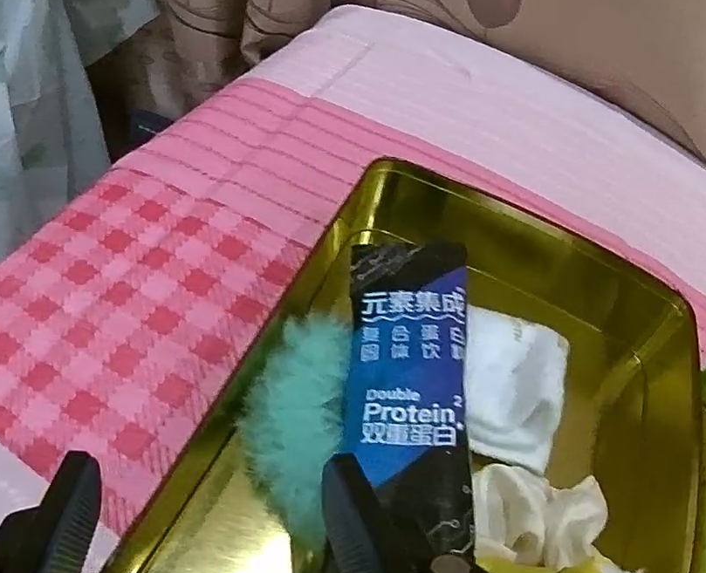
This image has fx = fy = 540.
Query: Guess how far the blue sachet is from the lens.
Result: 175 mm
